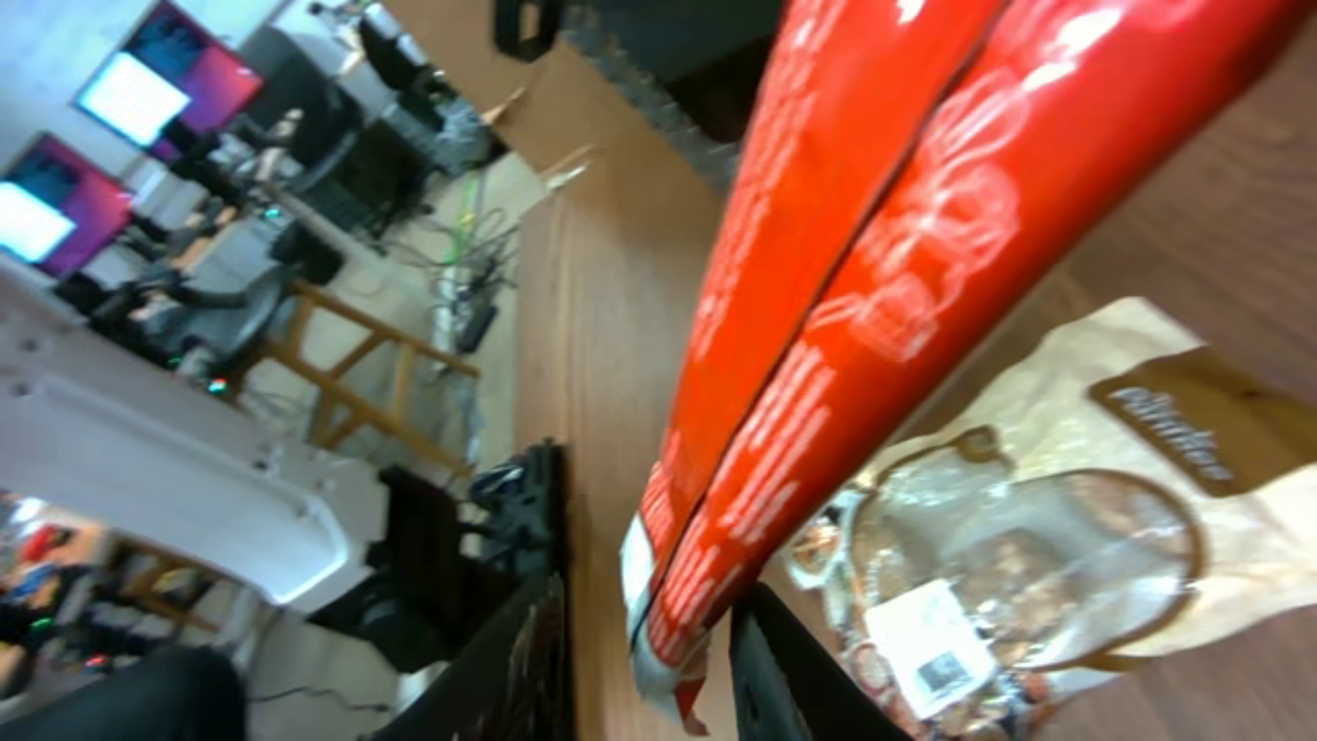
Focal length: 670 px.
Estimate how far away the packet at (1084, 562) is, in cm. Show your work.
Real span ≈ 14.0 cm
Edge pixels: (999, 378), (1132, 665)
Span in the image = √((1132 − 999)² + (665 − 378)²) = 316 px
Distance = focal length × real span ÷ span in the image = 670 × 14.0 ÷ 316 = 29.7 cm
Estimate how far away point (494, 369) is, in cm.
235.1
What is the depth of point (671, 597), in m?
0.091
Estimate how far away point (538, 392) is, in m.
0.616
